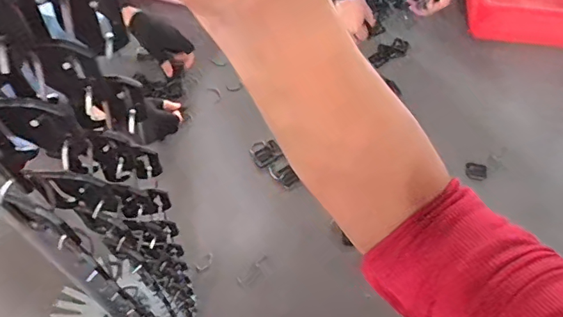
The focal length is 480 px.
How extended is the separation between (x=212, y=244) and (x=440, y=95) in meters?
0.59

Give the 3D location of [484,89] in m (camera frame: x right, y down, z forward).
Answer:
(0.442, -0.150, 1.039)

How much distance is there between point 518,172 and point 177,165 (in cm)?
68.4

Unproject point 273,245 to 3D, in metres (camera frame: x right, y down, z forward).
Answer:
(-0.014, 0.153, 0.840)

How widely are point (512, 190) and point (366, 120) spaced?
0.86 metres

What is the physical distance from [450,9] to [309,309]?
0.80 m

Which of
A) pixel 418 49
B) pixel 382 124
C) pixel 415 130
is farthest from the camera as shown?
pixel 418 49

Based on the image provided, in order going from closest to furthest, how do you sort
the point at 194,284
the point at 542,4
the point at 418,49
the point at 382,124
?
the point at 382,124 < the point at 194,284 < the point at 418,49 < the point at 542,4

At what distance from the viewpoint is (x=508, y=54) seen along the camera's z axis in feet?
3.90

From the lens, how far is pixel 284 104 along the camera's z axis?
0.776ft

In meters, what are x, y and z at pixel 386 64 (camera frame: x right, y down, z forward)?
(0.239, -0.213, 1.086)

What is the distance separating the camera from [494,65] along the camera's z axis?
1.21m

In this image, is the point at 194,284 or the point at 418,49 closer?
the point at 194,284

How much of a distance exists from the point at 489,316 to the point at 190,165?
638mm

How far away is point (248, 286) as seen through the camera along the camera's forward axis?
814 millimetres

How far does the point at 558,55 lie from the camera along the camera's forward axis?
1.19m

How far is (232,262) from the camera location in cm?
82.2

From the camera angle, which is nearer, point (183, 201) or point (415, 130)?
point (415, 130)

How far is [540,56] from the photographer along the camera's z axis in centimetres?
118.9

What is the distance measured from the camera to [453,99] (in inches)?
41.25

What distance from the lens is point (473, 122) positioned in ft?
3.39

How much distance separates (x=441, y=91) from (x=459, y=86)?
0.04m

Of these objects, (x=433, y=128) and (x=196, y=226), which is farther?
(x=433, y=128)
